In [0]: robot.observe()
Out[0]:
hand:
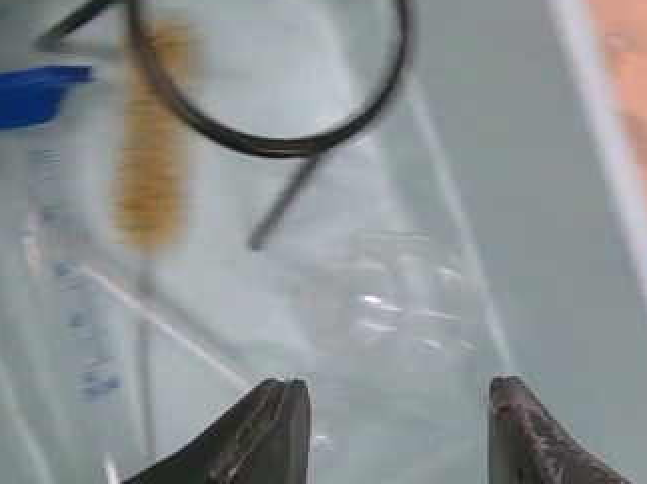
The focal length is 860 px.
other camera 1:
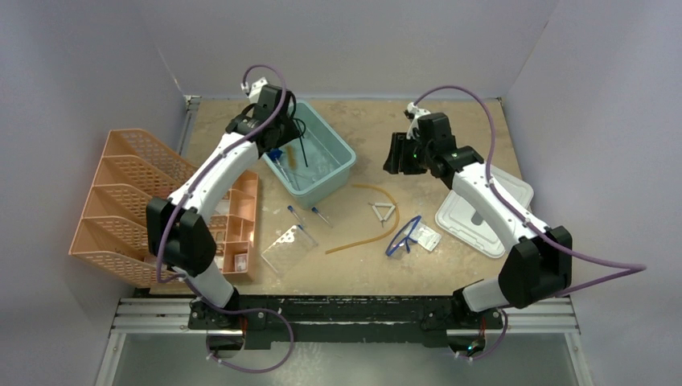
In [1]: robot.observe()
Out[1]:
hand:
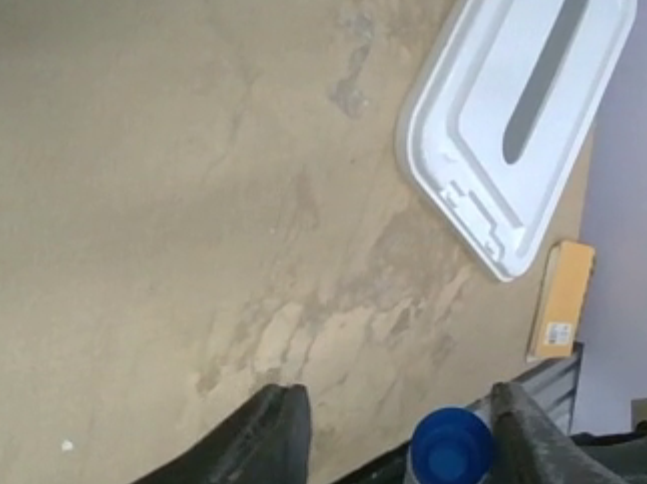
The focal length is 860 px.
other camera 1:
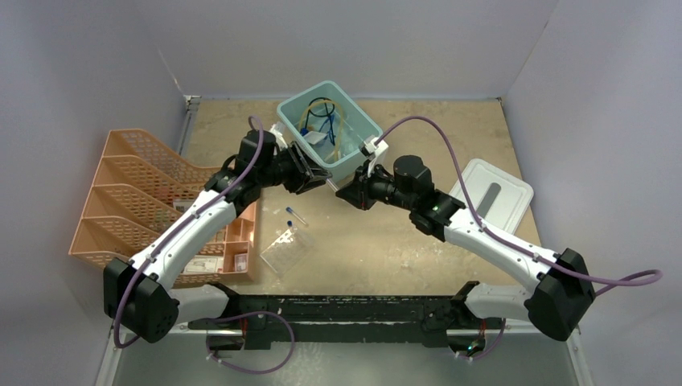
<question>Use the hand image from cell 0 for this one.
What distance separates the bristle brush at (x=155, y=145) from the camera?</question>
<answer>Estimated at 14.0 in.</answer>
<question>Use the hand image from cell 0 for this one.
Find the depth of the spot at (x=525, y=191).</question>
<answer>The depth is 12.1 in.</answer>
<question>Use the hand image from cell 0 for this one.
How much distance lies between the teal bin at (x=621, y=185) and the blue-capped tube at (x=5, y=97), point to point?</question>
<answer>approx 8.0 in</answer>
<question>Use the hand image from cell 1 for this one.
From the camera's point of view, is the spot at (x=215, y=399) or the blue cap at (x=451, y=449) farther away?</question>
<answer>I think the spot at (x=215, y=399).</answer>
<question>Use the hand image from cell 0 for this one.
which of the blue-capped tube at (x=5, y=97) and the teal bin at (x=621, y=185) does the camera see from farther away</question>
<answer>The more distant is the blue-capped tube.</answer>
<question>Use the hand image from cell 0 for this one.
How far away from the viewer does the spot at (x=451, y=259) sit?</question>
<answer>The camera is 14.7 in from the spot at (x=451, y=259).</answer>
